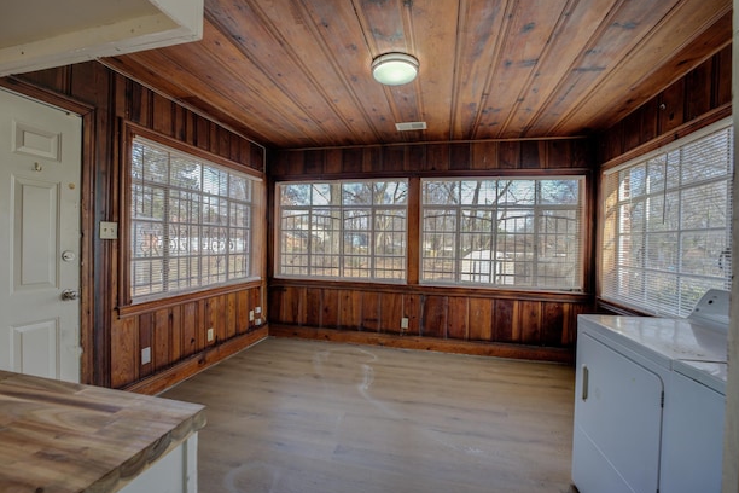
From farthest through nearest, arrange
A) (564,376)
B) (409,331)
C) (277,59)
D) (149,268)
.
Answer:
1. (409,331)
2. (564,376)
3. (149,268)
4. (277,59)

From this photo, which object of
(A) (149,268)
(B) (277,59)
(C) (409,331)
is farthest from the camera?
(C) (409,331)

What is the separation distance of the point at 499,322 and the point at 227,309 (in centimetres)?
305

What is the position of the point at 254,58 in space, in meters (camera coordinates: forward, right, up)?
(2.17, -0.76, 1.24)

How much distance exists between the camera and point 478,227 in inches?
154

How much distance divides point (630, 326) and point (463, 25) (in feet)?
5.85

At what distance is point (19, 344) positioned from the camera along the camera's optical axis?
1.82 m

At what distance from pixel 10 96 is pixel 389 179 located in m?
3.18

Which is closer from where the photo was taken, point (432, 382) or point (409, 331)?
point (432, 382)

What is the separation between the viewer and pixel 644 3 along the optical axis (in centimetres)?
166

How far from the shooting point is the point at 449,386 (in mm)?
3039

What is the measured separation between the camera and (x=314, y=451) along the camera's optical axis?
207cm

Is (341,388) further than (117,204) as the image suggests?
Yes

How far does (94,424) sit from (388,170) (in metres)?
3.70

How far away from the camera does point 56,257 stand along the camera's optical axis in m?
2.00

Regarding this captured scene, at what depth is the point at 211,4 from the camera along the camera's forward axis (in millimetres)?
1669

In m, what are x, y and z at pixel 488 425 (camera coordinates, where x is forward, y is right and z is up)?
(2.40, 0.85, -1.28)

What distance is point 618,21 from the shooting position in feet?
5.88

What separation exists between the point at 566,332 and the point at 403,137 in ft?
9.22

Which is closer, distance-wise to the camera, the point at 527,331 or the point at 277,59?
the point at 277,59

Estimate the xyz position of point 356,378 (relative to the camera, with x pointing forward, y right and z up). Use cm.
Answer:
(313, -12, -124)

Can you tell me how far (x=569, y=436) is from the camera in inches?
90.2

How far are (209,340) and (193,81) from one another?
93.9 inches
